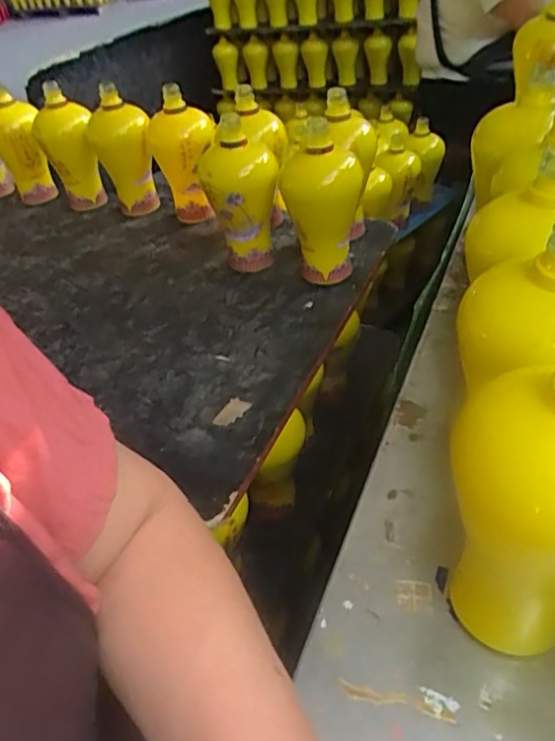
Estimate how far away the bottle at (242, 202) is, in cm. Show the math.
Edge pixels: (219, 121), (271, 262)
Real size ≈ 20.3 cm
Size in pixels = √((271 - 219)² + (262 - 121)²) = 150 px
Focal length ≈ 590 px
Distance from the camera = focal length · real size / size in pixels = 590 · 20.3 / 150 = 79.8 cm
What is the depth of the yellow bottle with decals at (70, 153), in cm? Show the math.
Edge pixels: (54, 81), (79, 211)
Real size ≈ 22.3 cm
Size in pixels = √((79 - 54)² + (211 - 81)²) = 132 px
Distance from the camera = focal length · real size / size in pixels = 590 · 22.3 / 132 = 99.7 cm
